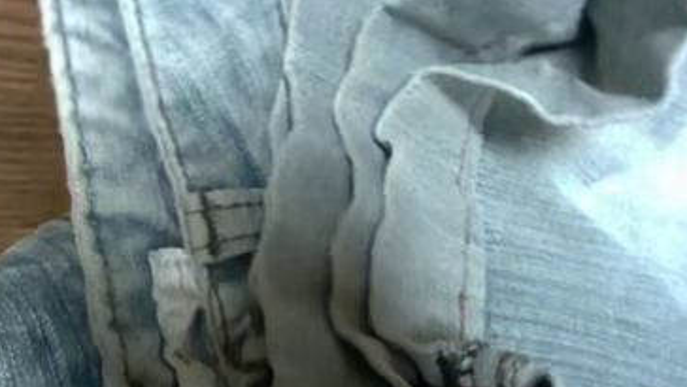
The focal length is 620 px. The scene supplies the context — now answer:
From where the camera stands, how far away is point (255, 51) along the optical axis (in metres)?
0.13

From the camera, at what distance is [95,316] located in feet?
0.34

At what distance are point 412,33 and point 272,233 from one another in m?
0.05

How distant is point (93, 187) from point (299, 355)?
4.9 cm

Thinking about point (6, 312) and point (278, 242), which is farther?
point (278, 242)

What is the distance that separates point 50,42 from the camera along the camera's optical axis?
0.363 ft

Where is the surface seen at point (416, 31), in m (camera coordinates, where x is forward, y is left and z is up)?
(0.138, -0.015, 0.035)

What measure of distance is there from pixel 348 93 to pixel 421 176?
0.90 inches

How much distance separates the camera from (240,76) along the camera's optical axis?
0.12 metres

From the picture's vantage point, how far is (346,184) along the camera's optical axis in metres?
0.12

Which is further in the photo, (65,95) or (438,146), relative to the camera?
(438,146)

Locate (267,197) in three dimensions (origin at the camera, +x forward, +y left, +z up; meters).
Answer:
(0.120, 0.015, -0.001)

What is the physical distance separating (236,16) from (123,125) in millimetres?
33

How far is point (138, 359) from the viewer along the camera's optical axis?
0.346 feet

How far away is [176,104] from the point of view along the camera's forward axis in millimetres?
118

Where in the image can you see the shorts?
(431, 233)

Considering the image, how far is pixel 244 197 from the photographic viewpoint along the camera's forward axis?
4.70 inches
